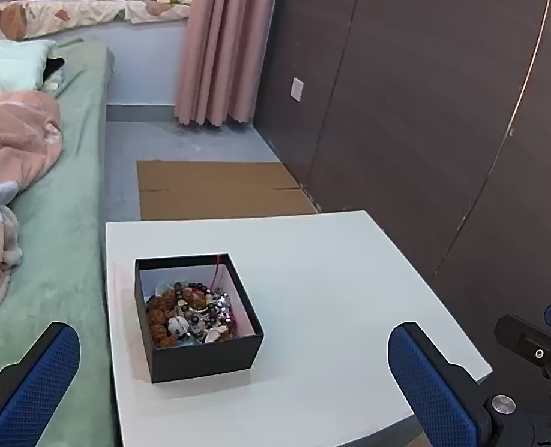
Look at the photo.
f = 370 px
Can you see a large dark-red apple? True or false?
False

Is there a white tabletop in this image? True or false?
True

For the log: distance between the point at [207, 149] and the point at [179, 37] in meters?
0.61 meters

